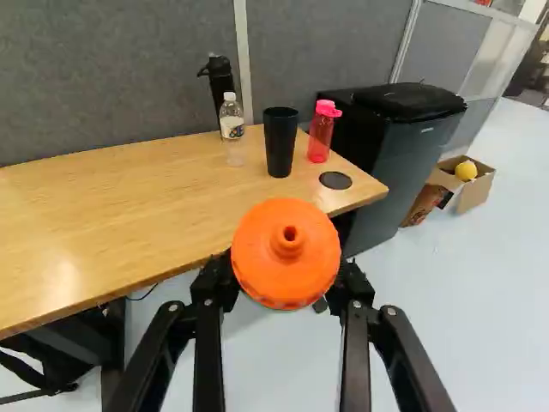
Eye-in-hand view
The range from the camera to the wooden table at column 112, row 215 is forty-five centimetres.
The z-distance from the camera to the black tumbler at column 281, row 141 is fifty centimetres.
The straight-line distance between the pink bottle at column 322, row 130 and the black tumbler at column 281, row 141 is fifteen centimetres.
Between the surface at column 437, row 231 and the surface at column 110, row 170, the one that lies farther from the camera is the surface at column 437, row 231.
